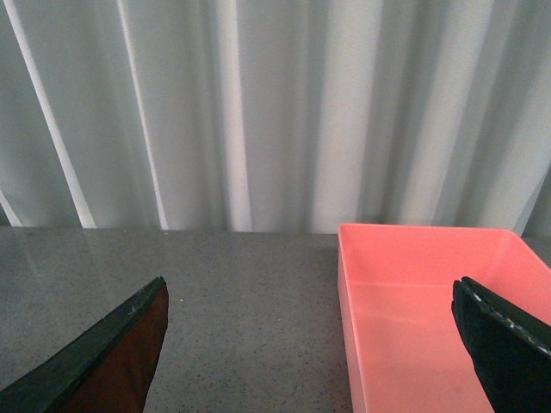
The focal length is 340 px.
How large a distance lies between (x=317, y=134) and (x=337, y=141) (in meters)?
0.035

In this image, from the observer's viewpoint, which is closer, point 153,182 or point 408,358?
point 408,358

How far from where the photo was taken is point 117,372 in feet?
0.243

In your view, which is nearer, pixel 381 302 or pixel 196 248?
pixel 381 302

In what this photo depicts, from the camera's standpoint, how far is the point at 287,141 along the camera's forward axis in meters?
0.591

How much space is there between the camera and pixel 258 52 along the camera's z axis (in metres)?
0.508

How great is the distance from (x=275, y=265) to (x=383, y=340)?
0.208m

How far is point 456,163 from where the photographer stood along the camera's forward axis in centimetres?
57.6

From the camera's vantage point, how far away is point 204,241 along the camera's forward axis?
2.088 ft

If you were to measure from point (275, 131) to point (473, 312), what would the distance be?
0.515m

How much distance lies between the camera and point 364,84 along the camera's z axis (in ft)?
1.681

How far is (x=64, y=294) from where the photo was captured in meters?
0.513

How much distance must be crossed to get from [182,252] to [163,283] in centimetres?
52.7

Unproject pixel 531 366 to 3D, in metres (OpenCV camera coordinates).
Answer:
(0.054, 0.033, 0.072)

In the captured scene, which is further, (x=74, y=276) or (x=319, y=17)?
(x=74, y=276)

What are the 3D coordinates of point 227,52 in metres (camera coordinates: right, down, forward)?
(-0.072, -0.236, 0.509)

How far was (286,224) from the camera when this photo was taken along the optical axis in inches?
26.64

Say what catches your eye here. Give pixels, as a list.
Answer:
- bin (430, 311)
